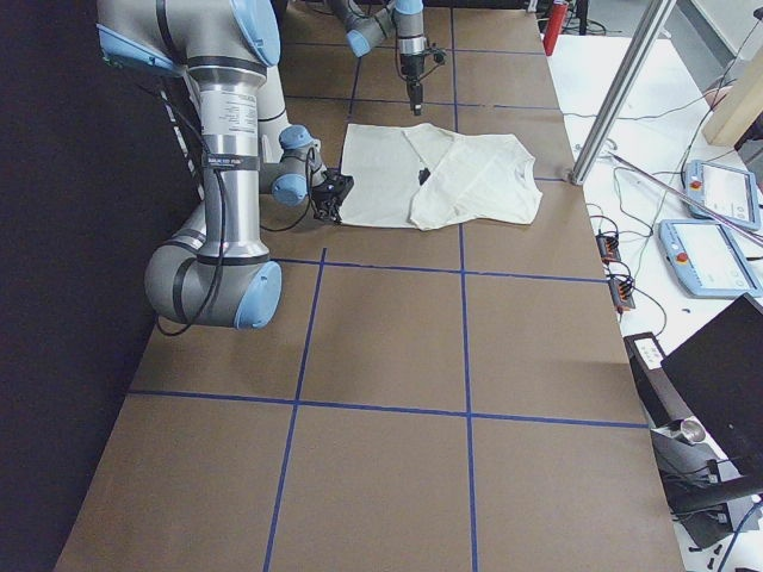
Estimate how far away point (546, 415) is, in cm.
100.5
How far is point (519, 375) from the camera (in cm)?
106.0
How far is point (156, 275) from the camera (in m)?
0.72
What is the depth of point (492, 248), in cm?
129.0
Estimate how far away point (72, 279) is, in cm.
88.2
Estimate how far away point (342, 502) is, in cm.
90.3
